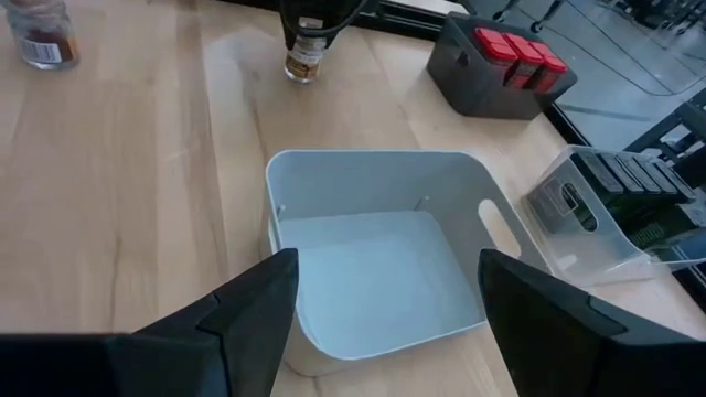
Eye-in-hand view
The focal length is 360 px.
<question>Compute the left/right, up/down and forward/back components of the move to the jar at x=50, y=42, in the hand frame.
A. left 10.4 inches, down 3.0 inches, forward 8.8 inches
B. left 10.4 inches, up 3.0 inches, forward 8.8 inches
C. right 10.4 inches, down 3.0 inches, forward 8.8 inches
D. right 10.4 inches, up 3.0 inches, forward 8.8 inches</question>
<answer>B.</answer>
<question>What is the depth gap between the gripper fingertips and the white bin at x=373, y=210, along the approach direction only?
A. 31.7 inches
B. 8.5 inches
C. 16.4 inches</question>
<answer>B.</answer>
